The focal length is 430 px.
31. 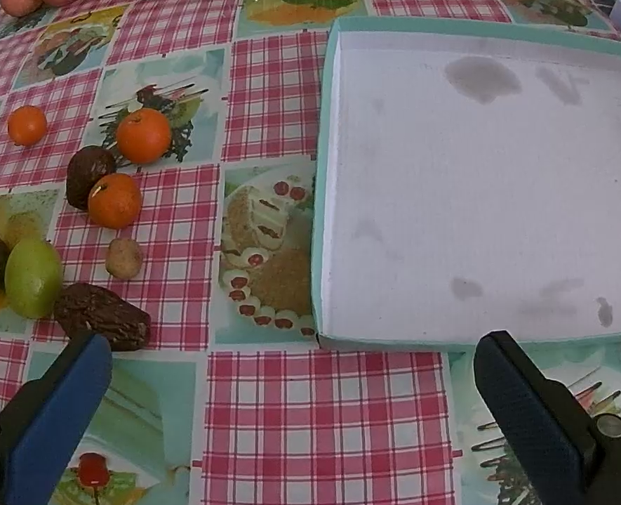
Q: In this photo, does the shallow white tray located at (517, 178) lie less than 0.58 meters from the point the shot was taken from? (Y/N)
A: Y.
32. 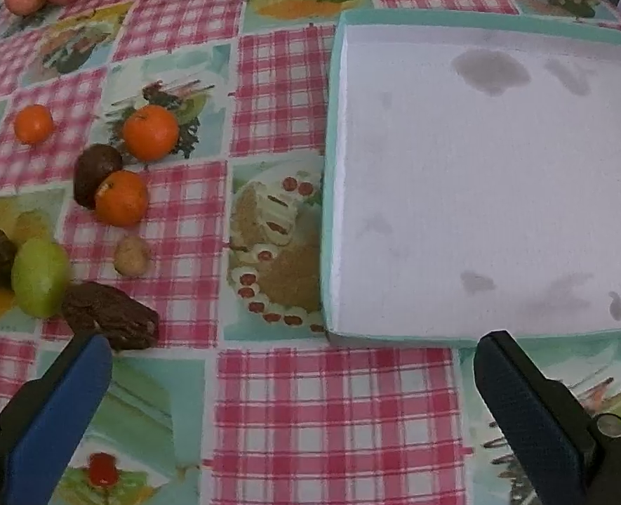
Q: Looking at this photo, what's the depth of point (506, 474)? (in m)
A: 0.174
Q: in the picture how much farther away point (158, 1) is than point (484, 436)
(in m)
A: 0.181
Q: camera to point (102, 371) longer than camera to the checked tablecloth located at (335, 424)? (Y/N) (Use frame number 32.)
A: N.
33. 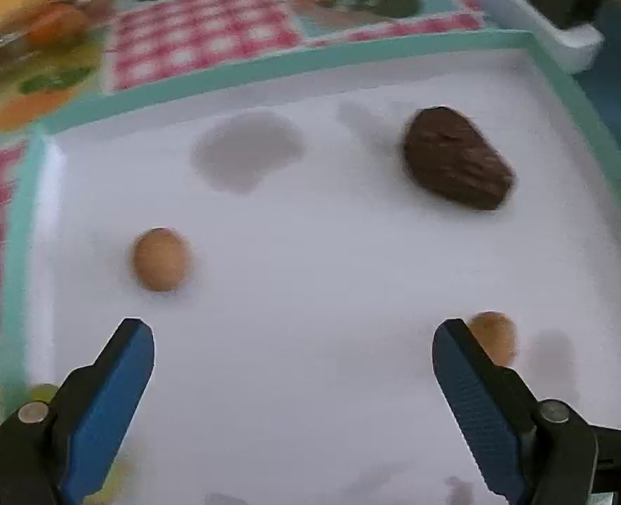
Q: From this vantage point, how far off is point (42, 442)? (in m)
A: 0.063
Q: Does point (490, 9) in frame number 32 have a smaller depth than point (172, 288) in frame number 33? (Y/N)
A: N.
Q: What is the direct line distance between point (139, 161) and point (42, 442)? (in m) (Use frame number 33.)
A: 0.173
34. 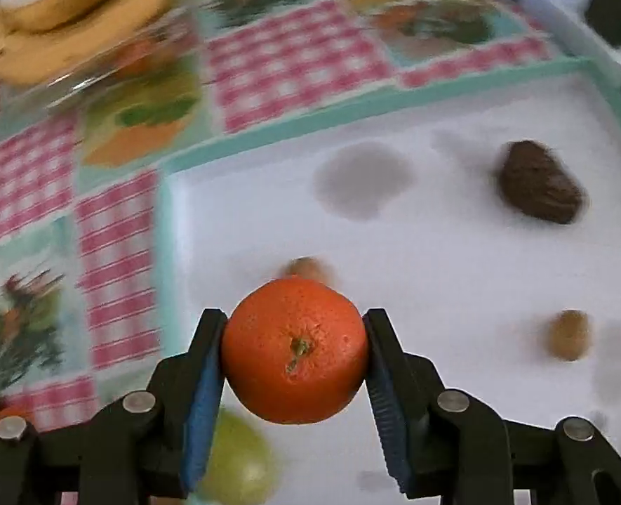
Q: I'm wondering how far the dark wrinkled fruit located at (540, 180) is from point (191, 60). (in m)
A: 0.274
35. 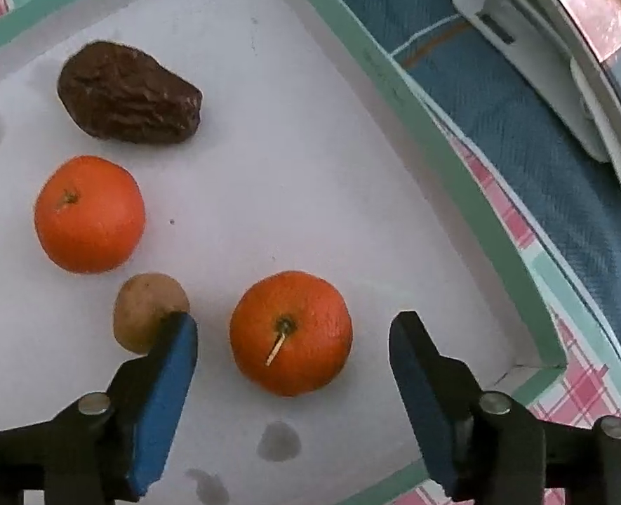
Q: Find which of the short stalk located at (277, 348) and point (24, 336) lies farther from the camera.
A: point (24, 336)
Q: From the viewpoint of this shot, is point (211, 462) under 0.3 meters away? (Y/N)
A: Y.
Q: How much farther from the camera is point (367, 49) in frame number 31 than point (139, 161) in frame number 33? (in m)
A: 0.090
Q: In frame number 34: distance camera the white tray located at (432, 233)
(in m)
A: 0.226
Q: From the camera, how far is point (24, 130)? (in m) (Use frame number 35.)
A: 0.153
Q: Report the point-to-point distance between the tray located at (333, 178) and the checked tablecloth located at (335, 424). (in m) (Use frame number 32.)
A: 0.124
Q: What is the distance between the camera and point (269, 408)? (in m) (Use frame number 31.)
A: 0.206
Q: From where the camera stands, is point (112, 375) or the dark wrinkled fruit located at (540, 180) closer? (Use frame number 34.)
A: dark wrinkled fruit located at (540, 180)
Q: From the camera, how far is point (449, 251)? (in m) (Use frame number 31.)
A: 0.230
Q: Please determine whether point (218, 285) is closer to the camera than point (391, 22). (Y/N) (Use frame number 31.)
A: Y.
